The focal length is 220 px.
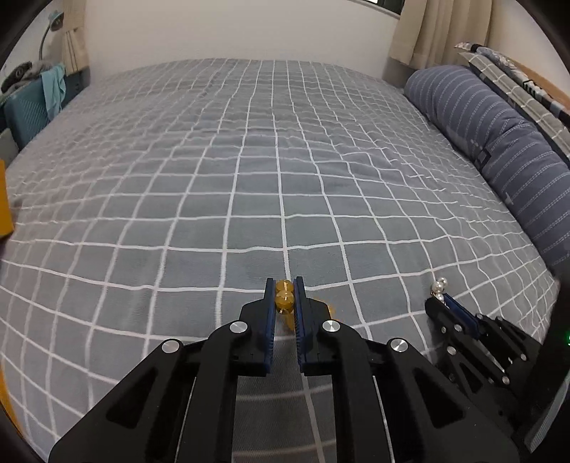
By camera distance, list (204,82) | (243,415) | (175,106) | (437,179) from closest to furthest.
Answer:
(243,415)
(437,179)
(175,106)
(204,82)

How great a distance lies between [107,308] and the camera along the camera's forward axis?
0.115 metres

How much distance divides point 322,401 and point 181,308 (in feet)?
0.353

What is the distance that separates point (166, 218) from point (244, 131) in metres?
0.215

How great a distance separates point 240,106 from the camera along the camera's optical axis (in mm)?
409

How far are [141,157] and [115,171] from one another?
4.4cm

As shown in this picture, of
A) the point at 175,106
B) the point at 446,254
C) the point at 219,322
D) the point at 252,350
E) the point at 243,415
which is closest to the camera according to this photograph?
the point at 252,350

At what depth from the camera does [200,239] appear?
0.564 feet

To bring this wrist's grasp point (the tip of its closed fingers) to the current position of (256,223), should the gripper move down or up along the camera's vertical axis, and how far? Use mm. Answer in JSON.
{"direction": "up", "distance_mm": 45}

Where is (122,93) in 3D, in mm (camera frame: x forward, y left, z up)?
(477, 550, 481)

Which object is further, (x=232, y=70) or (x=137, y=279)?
(x=232, y=70)

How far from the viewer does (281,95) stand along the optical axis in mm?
495

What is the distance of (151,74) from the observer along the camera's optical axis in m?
0.545

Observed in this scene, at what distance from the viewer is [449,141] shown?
1.726ft

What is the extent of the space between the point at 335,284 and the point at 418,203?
192 millimetres

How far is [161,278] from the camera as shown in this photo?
0.466 ft

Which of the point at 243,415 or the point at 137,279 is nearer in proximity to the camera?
the point at 243,415

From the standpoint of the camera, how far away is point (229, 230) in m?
0.183

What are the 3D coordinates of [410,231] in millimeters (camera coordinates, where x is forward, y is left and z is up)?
(212, -139, 3)

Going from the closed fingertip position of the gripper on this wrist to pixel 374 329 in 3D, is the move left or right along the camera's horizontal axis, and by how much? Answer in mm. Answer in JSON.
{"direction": "right", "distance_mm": 64}

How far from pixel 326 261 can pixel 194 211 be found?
12.8cm

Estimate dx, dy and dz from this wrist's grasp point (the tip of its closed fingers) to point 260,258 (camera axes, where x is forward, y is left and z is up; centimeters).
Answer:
(3.7, 1.8, 1.6)

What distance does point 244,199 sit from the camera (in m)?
0.213

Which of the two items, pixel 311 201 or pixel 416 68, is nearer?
pixel 311 201

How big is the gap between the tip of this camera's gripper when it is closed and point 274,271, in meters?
0.032

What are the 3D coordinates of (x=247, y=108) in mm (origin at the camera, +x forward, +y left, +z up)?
(405, 77, 267)

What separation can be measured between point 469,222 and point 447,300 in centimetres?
19.0
